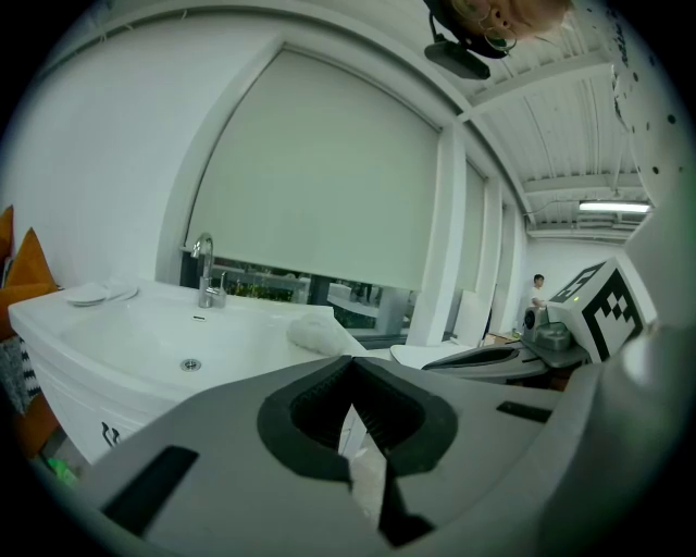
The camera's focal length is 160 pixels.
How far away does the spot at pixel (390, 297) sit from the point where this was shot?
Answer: Its depth is about 157.9 centimeters.
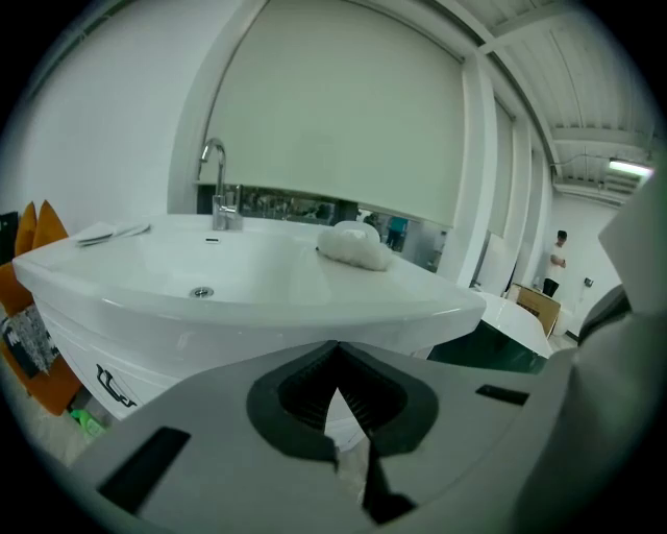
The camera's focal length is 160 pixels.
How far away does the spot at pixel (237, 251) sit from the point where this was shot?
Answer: Its depth is about 40.2 centimeters.
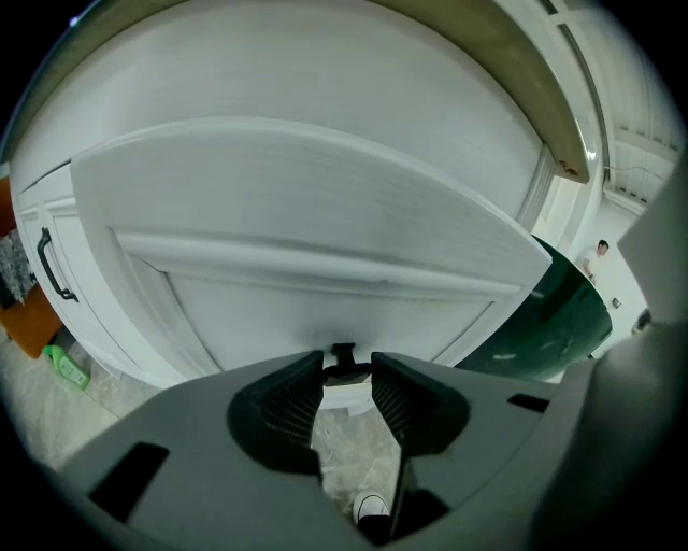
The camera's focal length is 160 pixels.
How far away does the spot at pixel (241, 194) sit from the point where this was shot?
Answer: Its depth is about 4.4 centimeters.
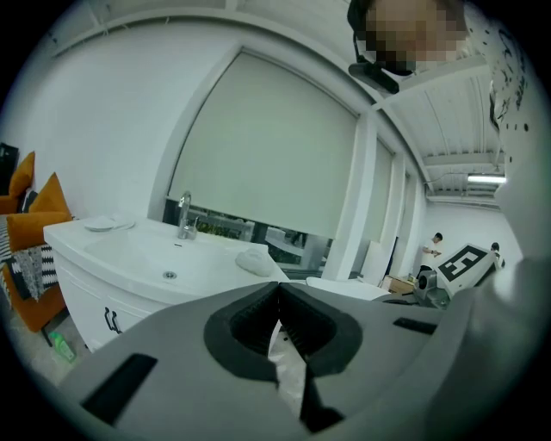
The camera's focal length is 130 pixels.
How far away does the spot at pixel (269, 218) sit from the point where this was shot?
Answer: Its depth is about 102.1 centimeters.
